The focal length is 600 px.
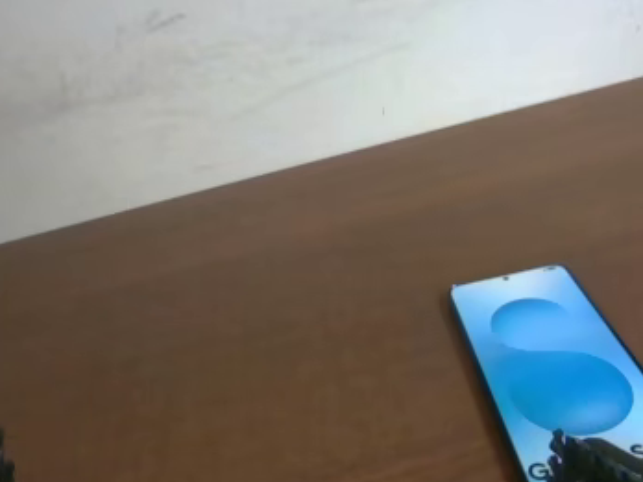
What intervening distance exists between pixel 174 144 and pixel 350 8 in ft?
0.713

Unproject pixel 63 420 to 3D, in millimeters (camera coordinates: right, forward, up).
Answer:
(-165, 373, -115)

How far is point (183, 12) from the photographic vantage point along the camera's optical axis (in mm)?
548

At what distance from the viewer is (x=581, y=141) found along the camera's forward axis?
54.9cm

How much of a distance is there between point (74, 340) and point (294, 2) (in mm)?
356

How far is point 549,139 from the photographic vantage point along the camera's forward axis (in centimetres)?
56.6

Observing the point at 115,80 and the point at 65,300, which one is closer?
the point at 65,300

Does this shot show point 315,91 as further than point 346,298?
Yes

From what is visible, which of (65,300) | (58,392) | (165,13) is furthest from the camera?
(165,13)

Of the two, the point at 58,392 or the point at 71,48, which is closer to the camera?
the point at 58,392

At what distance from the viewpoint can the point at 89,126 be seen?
1.921 ft

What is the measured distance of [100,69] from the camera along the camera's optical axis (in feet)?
1.839

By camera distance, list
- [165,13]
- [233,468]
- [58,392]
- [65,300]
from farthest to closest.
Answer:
[165,13] > [65,300] > [58,392] > [233,468]

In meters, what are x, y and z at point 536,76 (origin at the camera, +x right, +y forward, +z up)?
(0.220, 0.628, 0.169)

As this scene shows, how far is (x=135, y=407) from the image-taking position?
1.212 feet

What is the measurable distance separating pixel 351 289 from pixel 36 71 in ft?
1.214

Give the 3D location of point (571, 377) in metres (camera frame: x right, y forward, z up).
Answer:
(0.127, 0.310, -0.070)

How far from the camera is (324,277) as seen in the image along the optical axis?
1.475 ft

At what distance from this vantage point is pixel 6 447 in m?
0.362

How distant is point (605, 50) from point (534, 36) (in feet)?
0.261

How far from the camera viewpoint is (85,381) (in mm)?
401

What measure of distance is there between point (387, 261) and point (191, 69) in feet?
0.915

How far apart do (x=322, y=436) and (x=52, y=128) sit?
431 millimetres
